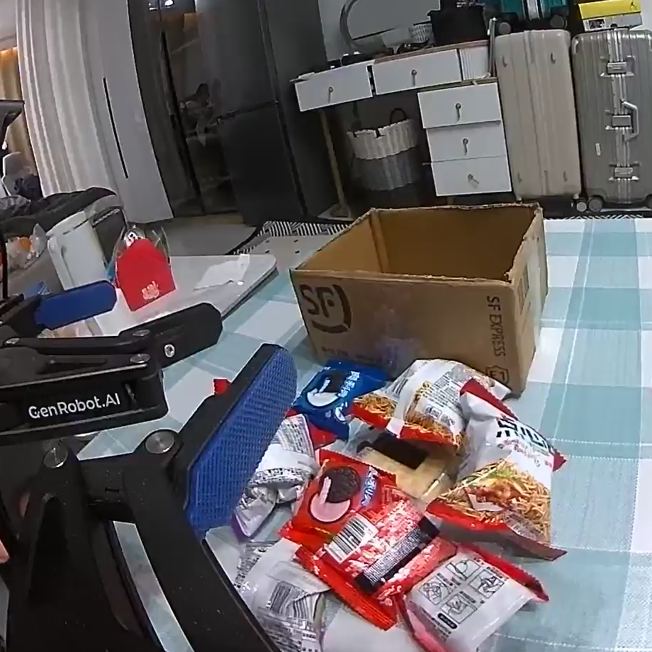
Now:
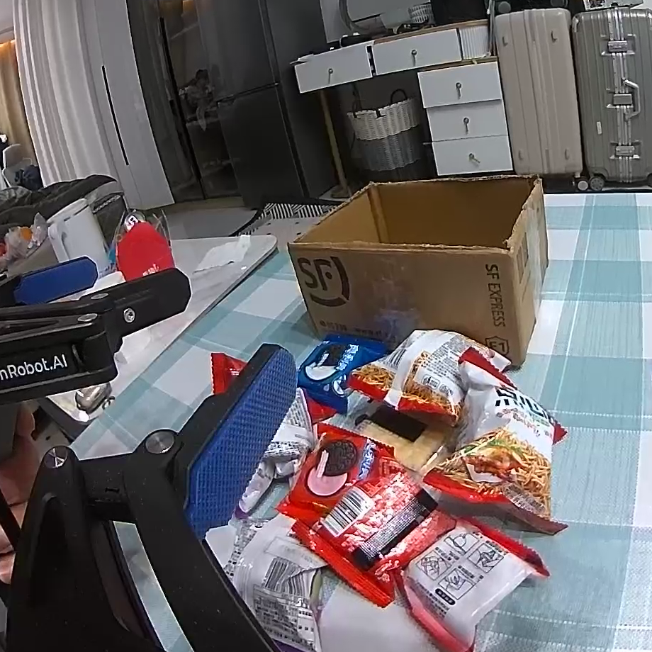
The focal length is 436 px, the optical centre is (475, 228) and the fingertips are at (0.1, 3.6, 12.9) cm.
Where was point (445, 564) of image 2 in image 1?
[446, 589]
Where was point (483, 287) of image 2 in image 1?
[484, 318]
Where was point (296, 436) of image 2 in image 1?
[299, 463]
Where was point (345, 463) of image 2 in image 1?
[348, 490]
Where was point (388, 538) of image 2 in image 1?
[391, 565]
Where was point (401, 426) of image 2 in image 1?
[402, 454]
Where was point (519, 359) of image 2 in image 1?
[519, 388]
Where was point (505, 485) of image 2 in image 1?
[506, 513]
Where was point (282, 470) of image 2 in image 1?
[285, 495]
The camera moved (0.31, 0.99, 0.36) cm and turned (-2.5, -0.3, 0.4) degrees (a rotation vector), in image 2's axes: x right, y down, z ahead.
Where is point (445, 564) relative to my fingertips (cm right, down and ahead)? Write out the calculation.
In image 1: (446, 589)
Lens distortion: too large to triangulate
Depth by eye ≈ 18.3 cm
Right of the camera ≈ -1.6 cm
Down from the camera ≈ 18.1 cm
From the fingertips = (right, down, depth) − fingertips = (-1.6, 18.1, 18.3) − (0.1, 3.6, 12.9) = (-1.7, 14.5, 5.4) cm
Would the fingertips close on that exact spot? no
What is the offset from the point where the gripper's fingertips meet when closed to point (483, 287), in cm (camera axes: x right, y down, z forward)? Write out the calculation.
In image 1: (484, 318)
Lens distortion: too large to triangulate
Depth by eye ≈ 33.1 cm
Right of the camera = (x − centre x) × depth ÷ focal length = (483 − 475) × 33.1 ÷ 436 = 0.6 cm
Down from the camera = (y − centre y) × depth ÷ focal length = (287 − 228) × 33.1 ÷ 436 = 4.5 cm
From the fingertips = (right, down, depth) − fingertips = (0.6, 4.5, 33.1) − (0.1, 3.6, 12.9) = (0.5, 0.9, 20.2) cm
Would the fingertips close on that exact spot? no
